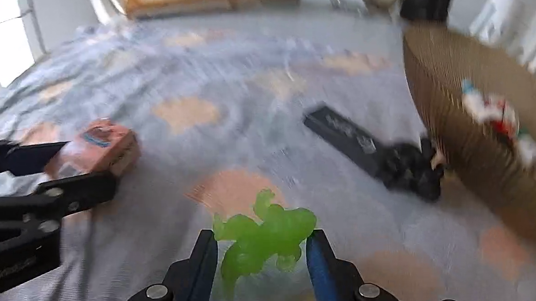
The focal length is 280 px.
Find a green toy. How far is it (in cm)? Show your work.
Pixel: (282, 232)
Edges: (223, 259), (310, 211)
Apparent span = √((310 - 223)² + (259 - 211)²) = 99 px
Physical span ≈ 4.2 cm
Depth = focal length × physical span / apparent span = 280 × 4.2 / 99 = 11.9 cm
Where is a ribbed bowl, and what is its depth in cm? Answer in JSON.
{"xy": [433, 54], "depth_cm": 22.1}
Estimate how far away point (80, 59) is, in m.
0.29
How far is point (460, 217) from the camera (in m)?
0.15
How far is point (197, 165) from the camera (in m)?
0.17
